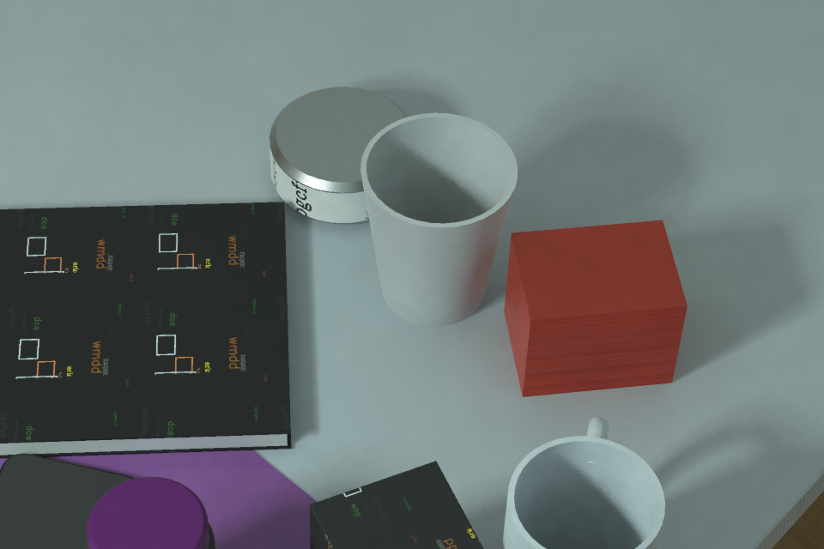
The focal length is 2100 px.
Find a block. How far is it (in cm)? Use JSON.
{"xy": [593, 308], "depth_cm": 109.4}
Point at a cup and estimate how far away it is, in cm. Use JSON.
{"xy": [437, 190], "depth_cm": 117.2}
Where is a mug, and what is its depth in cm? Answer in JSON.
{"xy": [584, 497], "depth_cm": 102.8}
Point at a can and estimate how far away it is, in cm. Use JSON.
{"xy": [327, 151], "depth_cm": 120.5}
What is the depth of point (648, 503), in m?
0.993
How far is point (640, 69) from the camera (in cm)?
130.6
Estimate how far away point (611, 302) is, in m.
1.097
